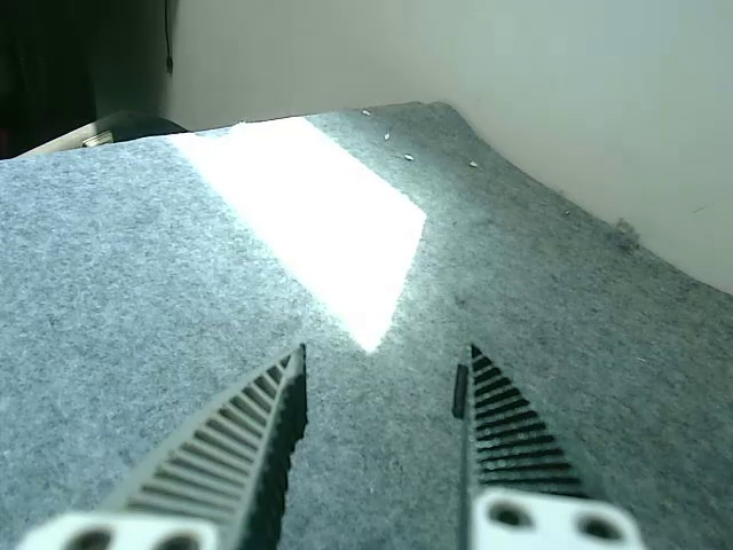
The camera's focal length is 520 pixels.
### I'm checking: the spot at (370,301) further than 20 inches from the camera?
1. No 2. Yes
1. No

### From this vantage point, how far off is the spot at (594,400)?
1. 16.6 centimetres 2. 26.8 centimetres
2. 26.8 centimetres

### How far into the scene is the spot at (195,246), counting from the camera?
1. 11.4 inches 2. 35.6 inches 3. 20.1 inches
1. 11.4 inches

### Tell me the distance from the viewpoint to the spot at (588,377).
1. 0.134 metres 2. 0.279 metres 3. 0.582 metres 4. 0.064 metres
2. 0.279 metres

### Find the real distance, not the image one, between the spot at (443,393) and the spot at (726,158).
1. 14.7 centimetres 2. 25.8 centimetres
2. 25.8 centimetres

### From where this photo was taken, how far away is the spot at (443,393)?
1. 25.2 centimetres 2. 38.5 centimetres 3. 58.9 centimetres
1. 25.2 centimetres

